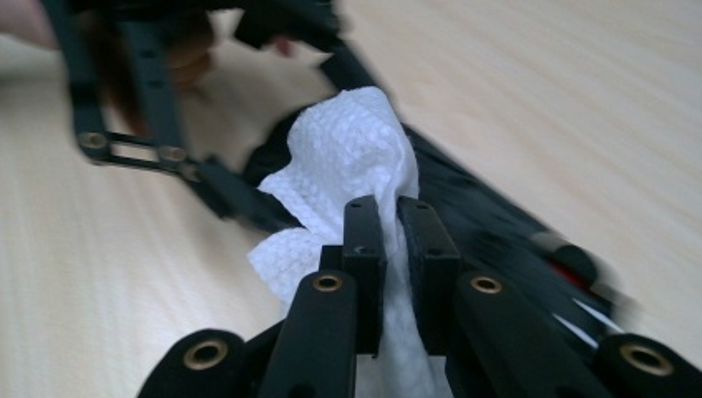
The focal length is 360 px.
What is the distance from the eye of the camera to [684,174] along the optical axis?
0.590 ft

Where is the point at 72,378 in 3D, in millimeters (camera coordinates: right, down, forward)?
(-99, 64, 127)

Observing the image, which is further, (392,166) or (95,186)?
(95,186)

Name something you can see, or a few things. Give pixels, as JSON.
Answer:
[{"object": "car", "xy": [488, 224]}]

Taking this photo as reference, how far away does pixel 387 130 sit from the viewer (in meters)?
0.093

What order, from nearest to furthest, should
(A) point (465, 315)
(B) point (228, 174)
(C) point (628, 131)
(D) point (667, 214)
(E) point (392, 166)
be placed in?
(A) point (465, 315), (E) point (392, 166), (B) point (228, 174), (D) point (667, 214), (C) point (628, 131)

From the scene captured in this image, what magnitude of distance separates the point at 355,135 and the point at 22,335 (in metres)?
0.149

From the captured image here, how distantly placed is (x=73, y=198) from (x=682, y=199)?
0.956 ft

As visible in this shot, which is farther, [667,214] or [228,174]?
[667,214]

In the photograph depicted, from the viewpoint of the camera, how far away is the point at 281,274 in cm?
9.0

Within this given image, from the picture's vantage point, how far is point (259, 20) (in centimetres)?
14.7

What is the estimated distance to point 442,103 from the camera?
0.211 m

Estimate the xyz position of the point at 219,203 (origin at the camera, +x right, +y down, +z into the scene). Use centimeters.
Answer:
(-4.8, 0.2, 13.2)

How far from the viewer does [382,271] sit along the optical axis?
71mm

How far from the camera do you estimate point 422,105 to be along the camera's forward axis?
0.689 ft

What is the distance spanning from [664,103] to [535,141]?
0.090 meters

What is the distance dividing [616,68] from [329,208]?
0.236m

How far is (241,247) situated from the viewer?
0.513ft
